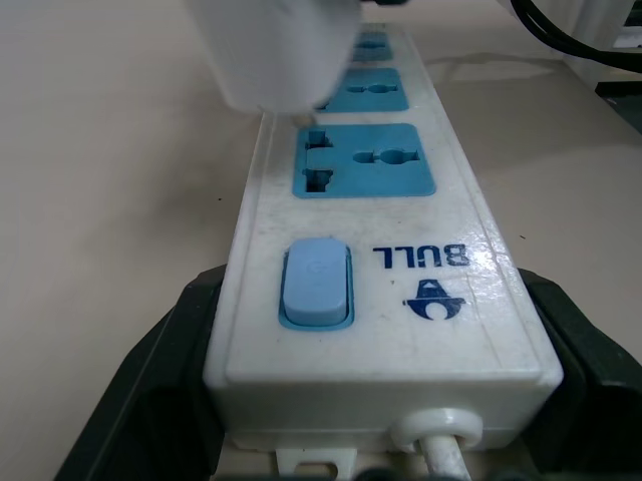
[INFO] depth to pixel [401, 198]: 86 mm
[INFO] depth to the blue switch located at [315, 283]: 67 mm
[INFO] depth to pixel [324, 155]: 97 mm
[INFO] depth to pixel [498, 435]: 72 mm
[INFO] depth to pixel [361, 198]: 86 mm
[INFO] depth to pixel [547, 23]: 181 mm
